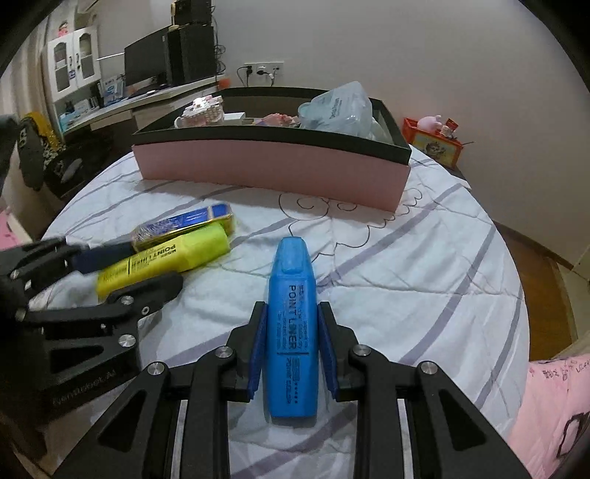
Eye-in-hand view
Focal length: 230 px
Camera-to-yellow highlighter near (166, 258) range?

5.0 inches

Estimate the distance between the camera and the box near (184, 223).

5.7 inches

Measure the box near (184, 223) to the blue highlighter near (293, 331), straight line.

4.1 inches

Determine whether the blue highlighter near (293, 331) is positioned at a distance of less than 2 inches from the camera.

No

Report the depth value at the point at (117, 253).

4.9 inches

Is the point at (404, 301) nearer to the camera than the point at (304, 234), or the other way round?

The point at (404, 301)

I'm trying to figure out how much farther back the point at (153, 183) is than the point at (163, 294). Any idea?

3.8 inches

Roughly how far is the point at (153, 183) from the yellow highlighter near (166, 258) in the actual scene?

5.4 inches

